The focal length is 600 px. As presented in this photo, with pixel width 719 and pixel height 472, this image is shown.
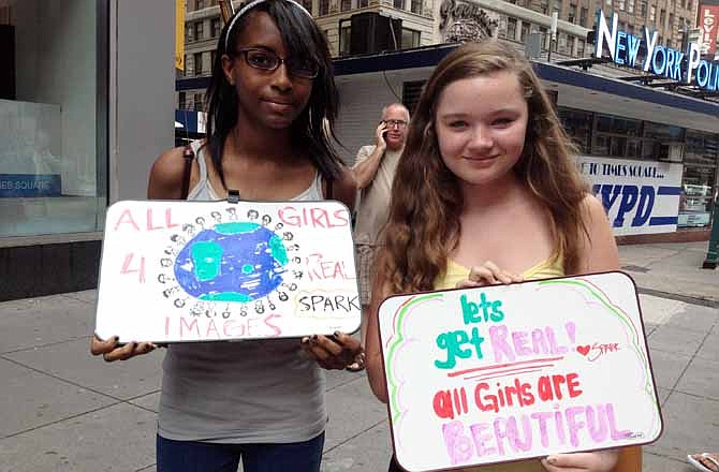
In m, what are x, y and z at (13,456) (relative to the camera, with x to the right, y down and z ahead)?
(-1.80, 1.15, 3.13)

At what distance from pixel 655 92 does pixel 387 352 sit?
12.9 meters

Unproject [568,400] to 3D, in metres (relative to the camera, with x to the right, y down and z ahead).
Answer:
(0.45, 0.36, 1.31)

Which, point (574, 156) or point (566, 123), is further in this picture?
point (566, 123)

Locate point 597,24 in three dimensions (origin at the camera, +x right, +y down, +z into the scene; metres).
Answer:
(4.88, -4.35, 12.37)

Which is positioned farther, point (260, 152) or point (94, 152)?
point (94, 152)

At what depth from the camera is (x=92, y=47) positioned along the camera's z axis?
6879 mm

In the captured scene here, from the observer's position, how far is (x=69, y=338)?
5.07 m

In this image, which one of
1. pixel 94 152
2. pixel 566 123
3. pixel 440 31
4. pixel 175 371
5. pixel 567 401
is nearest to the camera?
pixel 567 401

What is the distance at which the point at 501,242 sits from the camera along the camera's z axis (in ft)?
4.91

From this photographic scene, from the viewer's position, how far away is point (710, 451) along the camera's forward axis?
3.66 m

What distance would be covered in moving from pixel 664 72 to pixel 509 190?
14.2 m

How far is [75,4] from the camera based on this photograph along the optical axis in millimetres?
6945

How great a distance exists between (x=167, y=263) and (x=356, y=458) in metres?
2.26

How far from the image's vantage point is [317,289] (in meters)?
1.50

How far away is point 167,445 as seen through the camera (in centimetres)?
154

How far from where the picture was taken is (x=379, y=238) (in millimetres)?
1733

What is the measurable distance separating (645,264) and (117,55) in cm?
984

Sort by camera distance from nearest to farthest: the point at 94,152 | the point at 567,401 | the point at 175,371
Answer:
the point at 567,401, the point at 175,371, the point at 94,152

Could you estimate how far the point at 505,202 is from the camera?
1543mm

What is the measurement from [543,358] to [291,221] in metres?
0.70

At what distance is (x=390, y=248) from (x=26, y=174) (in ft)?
20.6
